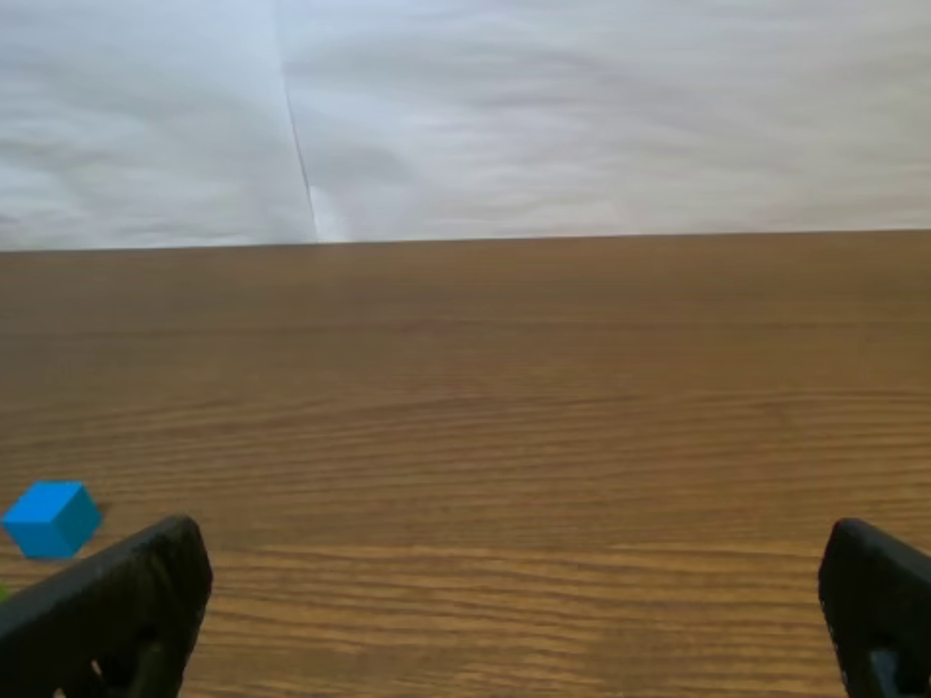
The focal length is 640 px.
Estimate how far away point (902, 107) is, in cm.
55.3
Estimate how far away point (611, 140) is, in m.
0.578
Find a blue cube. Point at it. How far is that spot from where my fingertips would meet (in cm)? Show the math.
Where the fingertips would meet: pixel (514, 550), depth ≈ 9.9 cm
Blue cube: pixel (51, 516), depth ≈ 30.7 cm
Ahead = object depth - fingertip depth = 30.7 - 9.9 = 20.8 cm
Right of the fingertips ≈ -22.5 cm
Down from the fingertips ≈ 4.8 cm
Distance = sqrt(ahead^2 + right^2 + down^2) = sqrt(20.8^2 + (-22.5)^2 + 4.8^2) = 31.0 cm
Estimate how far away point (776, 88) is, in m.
0.547
